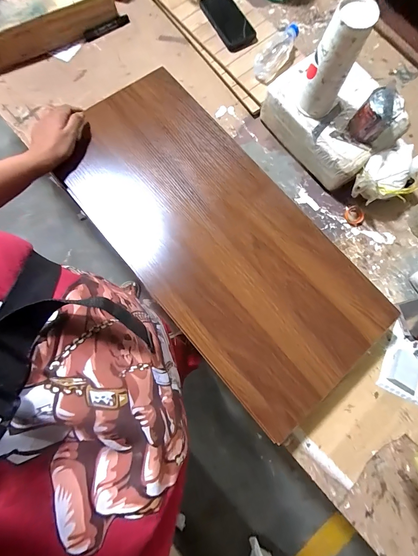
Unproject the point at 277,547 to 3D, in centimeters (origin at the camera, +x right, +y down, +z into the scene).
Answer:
(31.8, 125.8, 128.0)

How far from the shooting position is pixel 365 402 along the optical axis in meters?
0.546

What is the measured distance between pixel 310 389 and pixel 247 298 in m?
0.181

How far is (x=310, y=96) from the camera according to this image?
20.15 inches

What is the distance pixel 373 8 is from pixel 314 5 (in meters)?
0.466

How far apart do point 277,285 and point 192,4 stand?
772mm

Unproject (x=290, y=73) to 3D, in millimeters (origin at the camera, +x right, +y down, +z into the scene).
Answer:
(181, -456, 586)

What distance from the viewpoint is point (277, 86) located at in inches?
23.26

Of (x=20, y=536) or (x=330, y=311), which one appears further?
(x=330, y=311)

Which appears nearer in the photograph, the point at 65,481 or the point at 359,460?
the point at 65,481

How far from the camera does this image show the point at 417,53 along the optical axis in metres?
0.695

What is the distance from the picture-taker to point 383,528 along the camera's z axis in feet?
1.662

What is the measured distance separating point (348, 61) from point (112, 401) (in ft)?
1.983

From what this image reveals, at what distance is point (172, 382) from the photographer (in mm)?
280

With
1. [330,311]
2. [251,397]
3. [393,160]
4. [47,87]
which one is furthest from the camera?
[47,87]

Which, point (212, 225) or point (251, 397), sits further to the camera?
point (212, 225)

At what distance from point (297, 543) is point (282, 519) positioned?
0.424 feet

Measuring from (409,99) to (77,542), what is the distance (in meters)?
1.009

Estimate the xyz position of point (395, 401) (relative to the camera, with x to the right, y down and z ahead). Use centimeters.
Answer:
(38.2, 25.2, 55.3)

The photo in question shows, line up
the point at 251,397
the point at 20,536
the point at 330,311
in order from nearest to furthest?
1. the point at 20,536
2. the point at 251,397
3. the point at 330,311

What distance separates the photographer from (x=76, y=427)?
0.620ft

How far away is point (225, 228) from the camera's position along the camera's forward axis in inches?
20.00

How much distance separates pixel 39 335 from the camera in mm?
205
